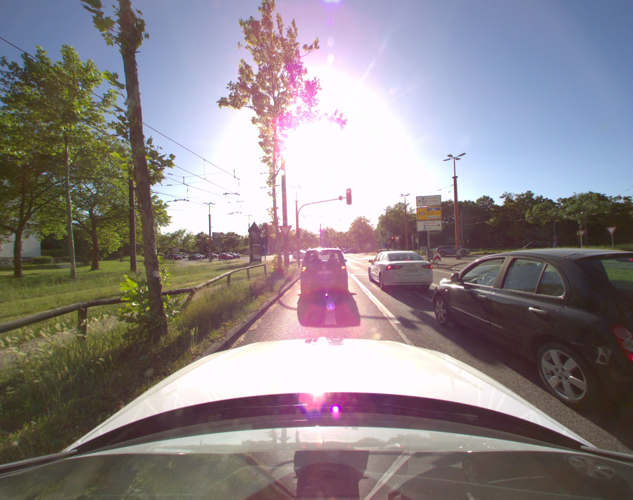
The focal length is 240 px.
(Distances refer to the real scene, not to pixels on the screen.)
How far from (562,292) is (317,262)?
7797mm

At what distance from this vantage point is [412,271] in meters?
8.19

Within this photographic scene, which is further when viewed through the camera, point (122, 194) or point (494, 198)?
point (494, 198)

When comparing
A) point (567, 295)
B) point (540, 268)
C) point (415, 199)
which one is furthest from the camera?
point (415, 199)

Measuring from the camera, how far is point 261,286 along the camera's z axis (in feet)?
27.6

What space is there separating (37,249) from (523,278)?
6244cm

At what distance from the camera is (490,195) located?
65651mm

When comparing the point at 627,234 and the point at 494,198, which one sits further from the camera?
the point at 494,198

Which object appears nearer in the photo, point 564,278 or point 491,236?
point 564,278

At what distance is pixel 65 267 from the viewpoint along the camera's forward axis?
3158 cm

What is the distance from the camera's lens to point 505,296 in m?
3.07

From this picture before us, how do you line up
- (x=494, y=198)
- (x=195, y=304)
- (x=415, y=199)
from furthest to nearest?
1. (x=494, y=198)
2. (x=415, y=199)
3. (x=195, y=304)

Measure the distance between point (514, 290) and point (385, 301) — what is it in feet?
13.1

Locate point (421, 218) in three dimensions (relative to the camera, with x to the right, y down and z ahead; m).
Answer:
(9.41, -2.77, 22.22)

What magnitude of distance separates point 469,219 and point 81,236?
7690 cm

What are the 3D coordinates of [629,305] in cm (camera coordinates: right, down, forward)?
(270, 49, 207)

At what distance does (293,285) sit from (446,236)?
65446 mm

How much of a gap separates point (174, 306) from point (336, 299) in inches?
182

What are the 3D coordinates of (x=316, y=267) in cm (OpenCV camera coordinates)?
(-16, 65, 812)

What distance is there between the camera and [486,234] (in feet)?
209

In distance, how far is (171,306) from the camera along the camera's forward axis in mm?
3786

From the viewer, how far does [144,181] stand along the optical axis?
364 centimetres

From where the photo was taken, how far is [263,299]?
6571mm
